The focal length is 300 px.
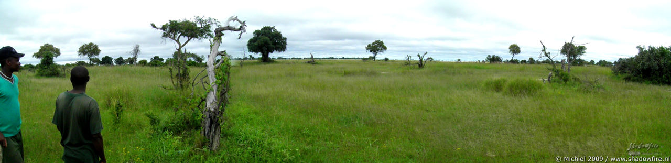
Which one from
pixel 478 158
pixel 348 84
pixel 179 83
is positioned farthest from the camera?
pixel 348 84

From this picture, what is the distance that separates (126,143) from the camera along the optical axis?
15.9 ft

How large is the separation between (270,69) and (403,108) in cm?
1593

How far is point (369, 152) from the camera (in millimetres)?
4801

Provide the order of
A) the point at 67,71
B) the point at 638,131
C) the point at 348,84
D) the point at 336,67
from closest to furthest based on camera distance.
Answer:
the point at 638,131
the point at 348,84
the point at 67,71
the point at 336,67

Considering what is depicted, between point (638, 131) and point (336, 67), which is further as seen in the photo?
point (336, 67)

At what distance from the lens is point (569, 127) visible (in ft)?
19.0

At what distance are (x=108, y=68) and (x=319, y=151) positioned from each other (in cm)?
2056

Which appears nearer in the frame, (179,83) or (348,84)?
(179,83)

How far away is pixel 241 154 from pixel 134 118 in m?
3.47

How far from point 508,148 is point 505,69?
20.4 m

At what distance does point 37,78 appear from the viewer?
14320mm

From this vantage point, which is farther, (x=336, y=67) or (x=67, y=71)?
(x=336, y=67)

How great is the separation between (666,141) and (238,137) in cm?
692

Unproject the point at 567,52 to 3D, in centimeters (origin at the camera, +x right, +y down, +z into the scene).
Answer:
(1056, -134, 1388)

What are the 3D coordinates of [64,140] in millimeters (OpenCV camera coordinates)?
(-2435, 528, 2742)

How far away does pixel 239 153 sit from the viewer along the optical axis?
4.23 meters

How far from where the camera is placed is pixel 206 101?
4141 millimetres

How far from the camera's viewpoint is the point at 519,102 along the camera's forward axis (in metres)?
7.95

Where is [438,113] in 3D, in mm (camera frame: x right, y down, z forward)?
(2410, 760, 7133)

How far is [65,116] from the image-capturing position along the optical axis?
106 inches

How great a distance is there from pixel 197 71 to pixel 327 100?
13033 mm

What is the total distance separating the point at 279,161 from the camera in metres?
4.11
